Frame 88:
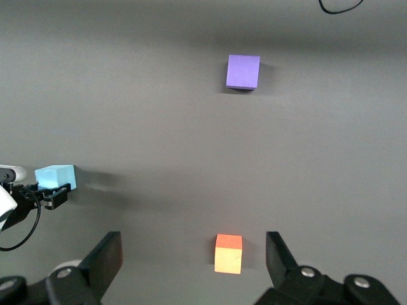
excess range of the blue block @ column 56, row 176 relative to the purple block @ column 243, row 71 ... 8.3 centimetres
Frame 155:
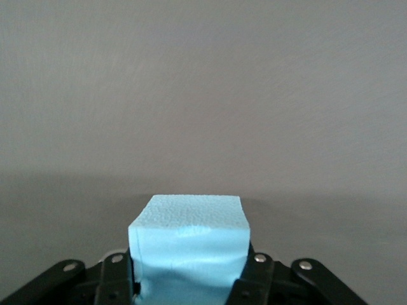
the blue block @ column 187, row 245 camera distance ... 11.9 centimetres
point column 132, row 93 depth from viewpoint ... 18.5 centimetres
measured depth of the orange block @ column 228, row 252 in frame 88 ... 55.6 centimetres
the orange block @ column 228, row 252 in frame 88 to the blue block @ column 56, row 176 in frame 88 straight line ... 43.5 centimetres
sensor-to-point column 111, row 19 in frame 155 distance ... 18.1 centimetres
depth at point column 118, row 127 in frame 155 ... 18.7 centimetres
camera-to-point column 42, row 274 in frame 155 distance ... 10.6 centimetres
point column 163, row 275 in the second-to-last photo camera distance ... 65.3 centimetres
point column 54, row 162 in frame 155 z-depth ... 18.9 centimetres
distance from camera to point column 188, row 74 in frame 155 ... 18.5 centimetres
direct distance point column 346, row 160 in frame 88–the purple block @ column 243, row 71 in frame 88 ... 30.4 centimetres
